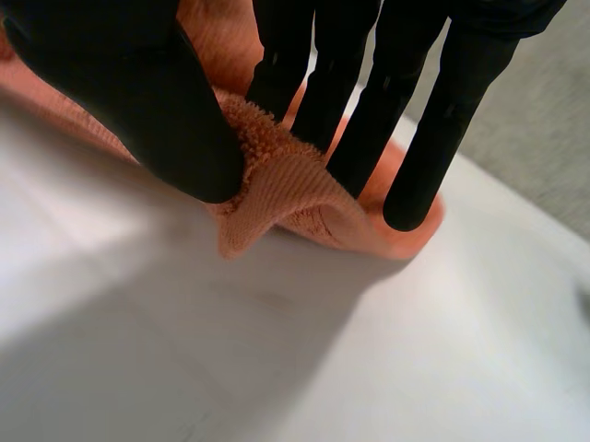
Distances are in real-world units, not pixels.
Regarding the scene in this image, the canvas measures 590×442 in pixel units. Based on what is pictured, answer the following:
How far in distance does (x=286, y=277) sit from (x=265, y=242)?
0.024 meters

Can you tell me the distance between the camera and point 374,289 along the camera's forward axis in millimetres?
215

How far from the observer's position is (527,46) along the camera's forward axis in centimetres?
46.5

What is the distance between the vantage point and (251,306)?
0.577 feet

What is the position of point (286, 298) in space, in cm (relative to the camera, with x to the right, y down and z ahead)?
(-0.3, 4.1, 18.6)

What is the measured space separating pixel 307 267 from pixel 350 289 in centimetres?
2.8

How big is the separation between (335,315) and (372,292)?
0.108ft

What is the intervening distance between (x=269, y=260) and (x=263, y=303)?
0.026 meters

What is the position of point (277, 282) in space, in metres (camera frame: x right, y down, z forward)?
(-0.007, 0.034, 0.191)

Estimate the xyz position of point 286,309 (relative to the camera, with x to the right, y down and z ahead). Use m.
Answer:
(-0.003, 0.046, 0.182)

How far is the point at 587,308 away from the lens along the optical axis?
0.293 m

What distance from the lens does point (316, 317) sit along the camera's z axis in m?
0.187

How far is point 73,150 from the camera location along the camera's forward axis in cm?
18.9

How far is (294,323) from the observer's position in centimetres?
17.9

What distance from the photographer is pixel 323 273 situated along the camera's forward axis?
20.6 cm

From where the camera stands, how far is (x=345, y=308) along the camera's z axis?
7.76 inches

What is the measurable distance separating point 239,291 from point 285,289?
0.025 m
